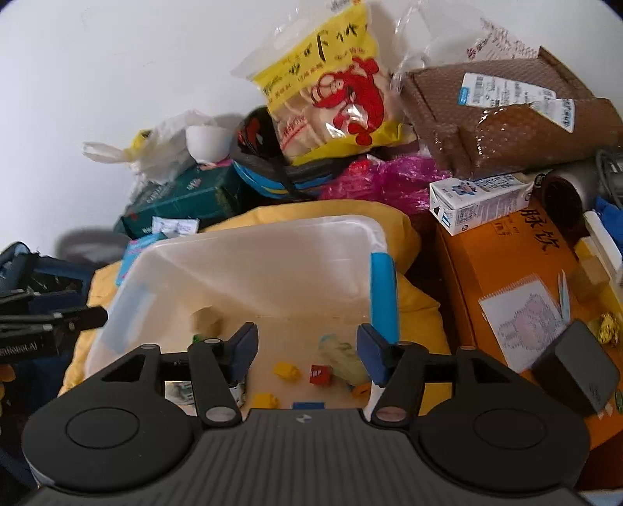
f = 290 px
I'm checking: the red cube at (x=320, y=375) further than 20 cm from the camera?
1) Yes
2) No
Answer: 1
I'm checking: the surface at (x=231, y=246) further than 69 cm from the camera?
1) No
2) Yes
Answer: 1
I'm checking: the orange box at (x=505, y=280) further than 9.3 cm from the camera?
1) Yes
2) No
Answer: 1
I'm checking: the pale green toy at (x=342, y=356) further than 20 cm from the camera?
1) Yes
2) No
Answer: 1
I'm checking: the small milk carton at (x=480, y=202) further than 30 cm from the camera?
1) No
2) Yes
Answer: 1
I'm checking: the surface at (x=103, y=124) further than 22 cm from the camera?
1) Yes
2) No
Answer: 1
